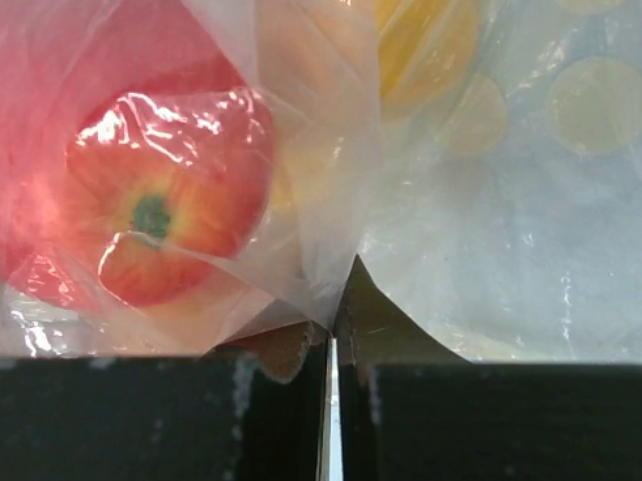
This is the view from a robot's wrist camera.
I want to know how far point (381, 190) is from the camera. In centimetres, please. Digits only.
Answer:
18.9
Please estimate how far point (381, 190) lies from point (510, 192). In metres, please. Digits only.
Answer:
0.046
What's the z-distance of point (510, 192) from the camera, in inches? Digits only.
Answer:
6.8
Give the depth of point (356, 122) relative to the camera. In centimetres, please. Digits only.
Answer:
18.1
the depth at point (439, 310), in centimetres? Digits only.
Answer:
20.0
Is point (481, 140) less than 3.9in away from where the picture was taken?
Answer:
no
